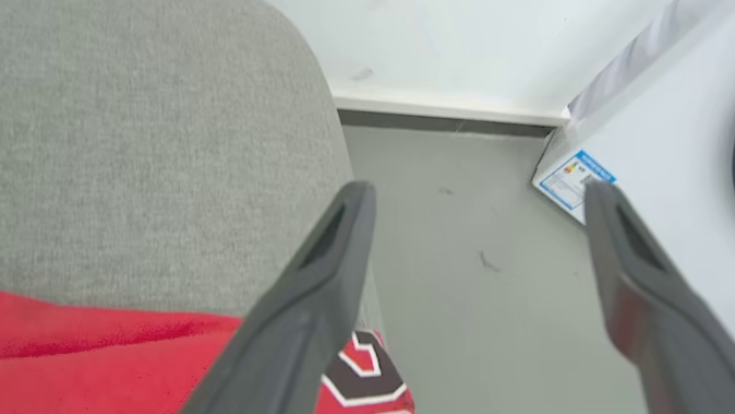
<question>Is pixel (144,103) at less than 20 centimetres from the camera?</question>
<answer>no</answer>
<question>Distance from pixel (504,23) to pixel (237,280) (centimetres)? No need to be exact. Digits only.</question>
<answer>50</answer>
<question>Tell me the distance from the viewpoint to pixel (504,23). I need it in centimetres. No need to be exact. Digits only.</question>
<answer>62</answer>
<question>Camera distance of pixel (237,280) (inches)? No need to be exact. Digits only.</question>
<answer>10</answer>
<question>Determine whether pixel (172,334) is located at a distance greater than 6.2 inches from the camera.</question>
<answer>yes</answer>
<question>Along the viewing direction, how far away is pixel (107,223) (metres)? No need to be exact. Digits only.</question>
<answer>0.24</answer>
